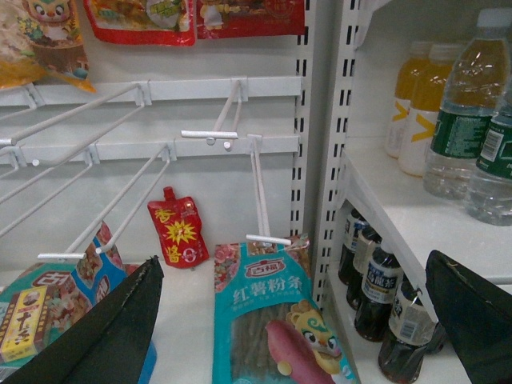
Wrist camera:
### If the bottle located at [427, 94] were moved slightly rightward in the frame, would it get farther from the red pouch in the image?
yes

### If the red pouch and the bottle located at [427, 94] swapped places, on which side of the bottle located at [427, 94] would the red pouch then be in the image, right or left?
right

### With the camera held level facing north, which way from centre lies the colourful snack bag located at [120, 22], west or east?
west

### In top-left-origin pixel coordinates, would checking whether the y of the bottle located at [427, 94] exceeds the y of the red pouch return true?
no

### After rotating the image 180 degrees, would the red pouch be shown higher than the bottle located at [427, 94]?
yes

